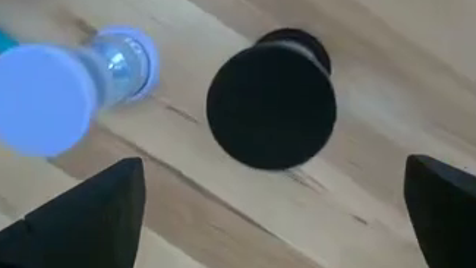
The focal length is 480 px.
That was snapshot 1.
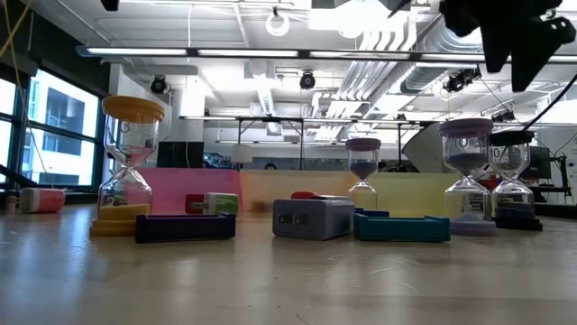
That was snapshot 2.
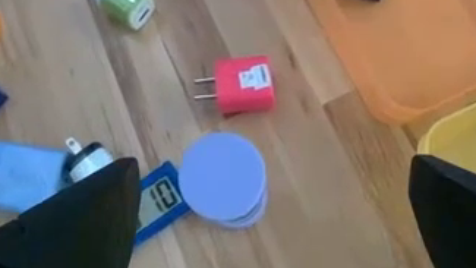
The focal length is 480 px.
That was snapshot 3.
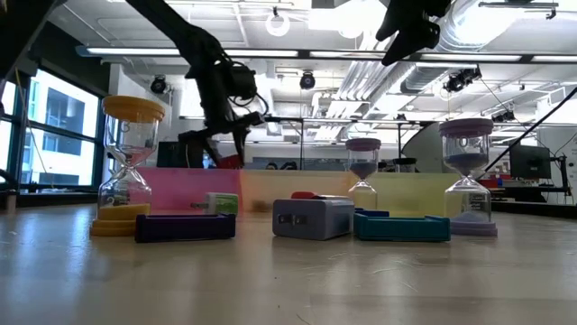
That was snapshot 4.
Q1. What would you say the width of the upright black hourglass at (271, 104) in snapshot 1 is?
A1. It measures about 4.8 cm.

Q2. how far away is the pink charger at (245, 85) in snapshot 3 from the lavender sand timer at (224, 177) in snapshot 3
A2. Estimated: 9.8 cm.

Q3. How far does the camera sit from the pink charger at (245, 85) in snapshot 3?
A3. Approximately 32.0 cm.

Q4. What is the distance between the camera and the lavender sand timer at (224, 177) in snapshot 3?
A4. Estimated at 23.5 cm.

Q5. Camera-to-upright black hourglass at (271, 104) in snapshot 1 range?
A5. Close to 16.8 cm.

